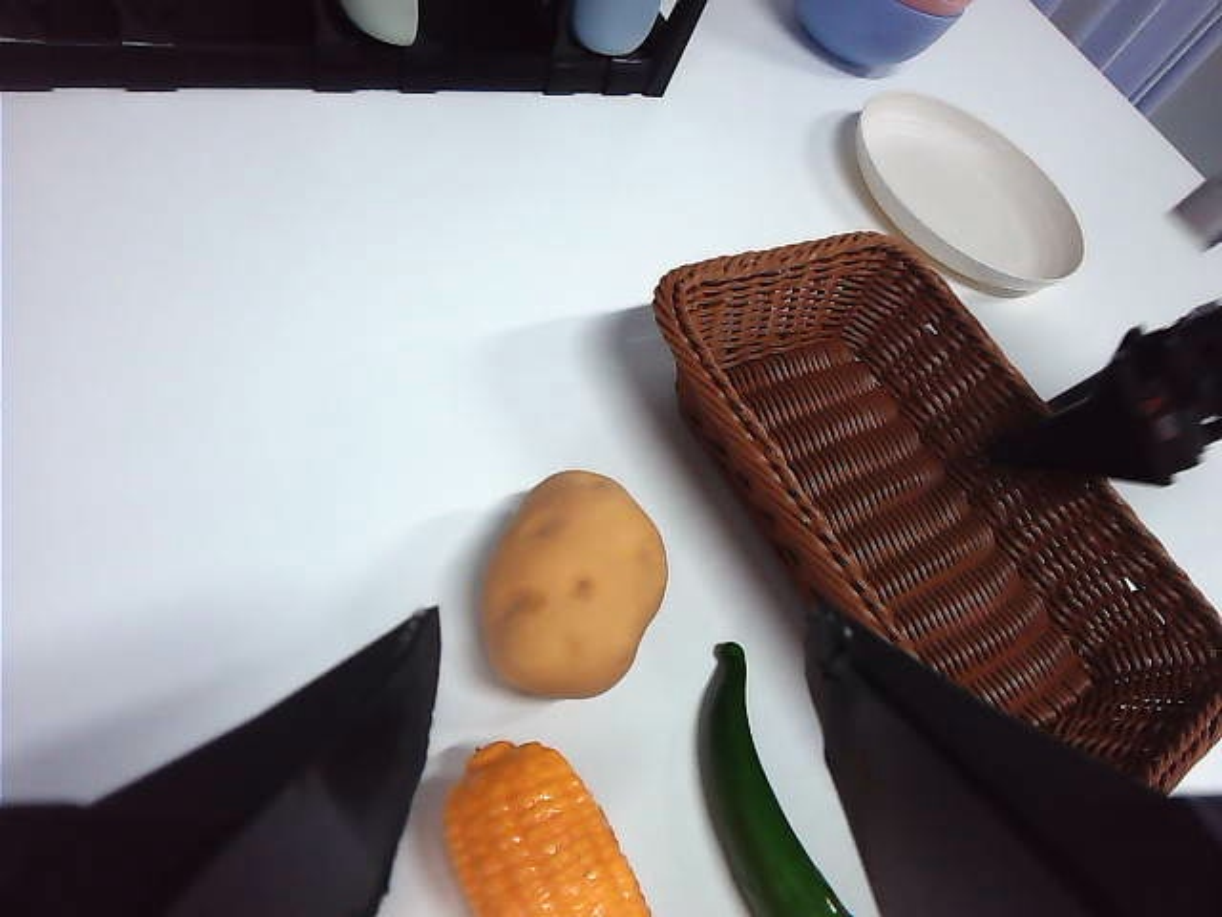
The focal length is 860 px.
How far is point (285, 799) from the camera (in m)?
0.084
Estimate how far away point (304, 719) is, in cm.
9.4
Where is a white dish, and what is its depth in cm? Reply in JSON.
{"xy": [951, 182], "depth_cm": 69.7}
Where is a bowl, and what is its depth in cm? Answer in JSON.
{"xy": [867, 33], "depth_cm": 70.5}
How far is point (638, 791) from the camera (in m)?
0.334
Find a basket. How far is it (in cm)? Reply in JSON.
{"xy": [846, 390], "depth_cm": 48.5}
